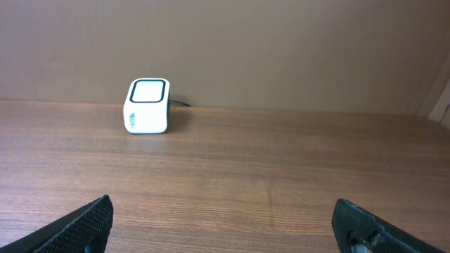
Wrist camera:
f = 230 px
The estimated width of the white scanner at pixel <148, 102> is 3.7 inches.
From the viewpoint of this photo, the white scanner at pixel <148, 102> is 19.1 inches away.
